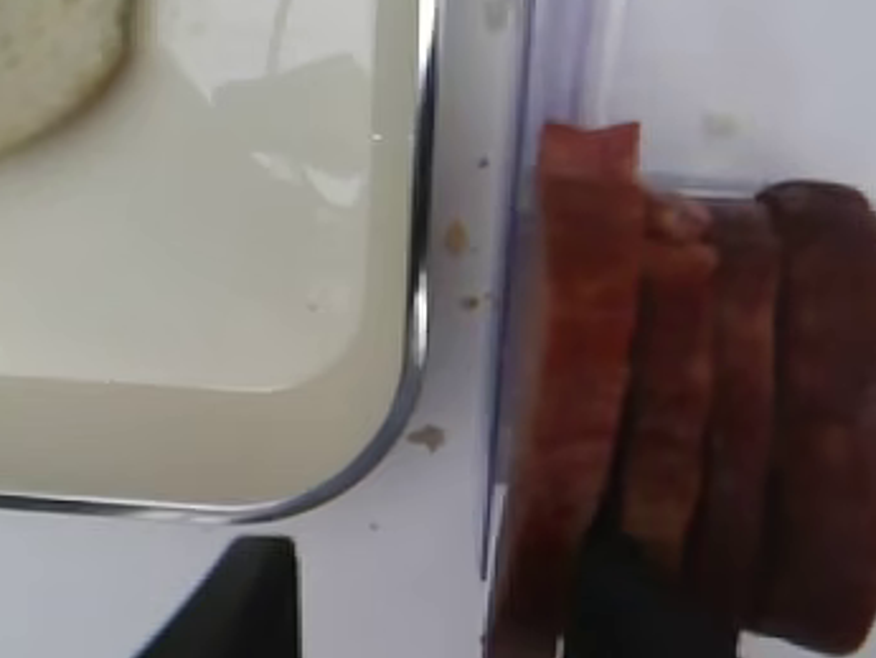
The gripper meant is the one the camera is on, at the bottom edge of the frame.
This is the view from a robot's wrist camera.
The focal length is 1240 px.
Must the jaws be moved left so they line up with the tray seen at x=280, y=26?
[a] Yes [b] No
[a] Yes
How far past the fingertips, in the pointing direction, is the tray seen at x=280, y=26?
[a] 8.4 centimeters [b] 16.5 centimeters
[a] 8.4 centimeters
